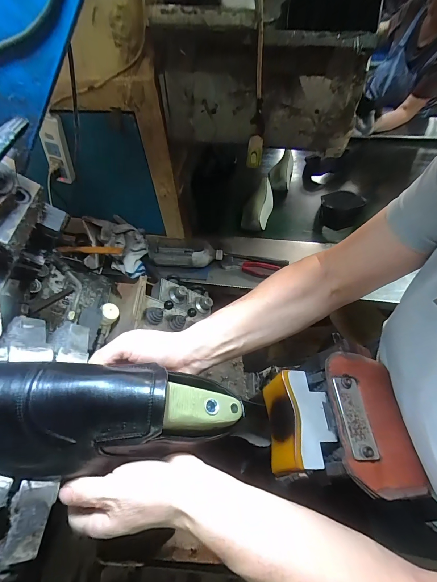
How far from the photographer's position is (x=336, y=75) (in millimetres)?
544

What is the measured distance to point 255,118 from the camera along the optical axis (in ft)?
2.039

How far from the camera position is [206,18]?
1.582ft

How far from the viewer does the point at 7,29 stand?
256 millimetres

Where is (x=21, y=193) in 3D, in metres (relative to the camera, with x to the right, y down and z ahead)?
(-0.218, -0.108, 0.313)

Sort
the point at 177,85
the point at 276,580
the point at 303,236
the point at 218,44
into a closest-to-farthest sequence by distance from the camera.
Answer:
the point at 276,580 < the point at 218,44 < the point at 177,85 < the point at 303,236

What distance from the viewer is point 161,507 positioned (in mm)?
235

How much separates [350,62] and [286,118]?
14.1 centimetres

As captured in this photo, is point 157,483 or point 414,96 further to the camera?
point 414,96

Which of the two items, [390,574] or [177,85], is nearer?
[390,574]

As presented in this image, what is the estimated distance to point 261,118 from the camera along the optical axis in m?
0.619

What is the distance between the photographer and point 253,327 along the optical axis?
0.359 m

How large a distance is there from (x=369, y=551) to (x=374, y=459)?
2.94 inches

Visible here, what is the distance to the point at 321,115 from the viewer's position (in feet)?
1.967

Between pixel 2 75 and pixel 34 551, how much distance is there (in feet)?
1.409

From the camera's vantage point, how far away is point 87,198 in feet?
2.798

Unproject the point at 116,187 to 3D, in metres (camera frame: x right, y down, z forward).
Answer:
(-0.304, -0.311, 0.849)

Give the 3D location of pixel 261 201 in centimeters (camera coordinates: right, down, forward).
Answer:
(16.3, -34.5, 108.6)

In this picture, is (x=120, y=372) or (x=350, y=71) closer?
(x=120, y=372)

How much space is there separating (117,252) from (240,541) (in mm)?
724

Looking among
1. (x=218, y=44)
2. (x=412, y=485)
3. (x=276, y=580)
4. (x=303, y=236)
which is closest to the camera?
(x=276, y=580)

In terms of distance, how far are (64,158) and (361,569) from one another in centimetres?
92.1

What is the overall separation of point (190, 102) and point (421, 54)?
158.7 cm
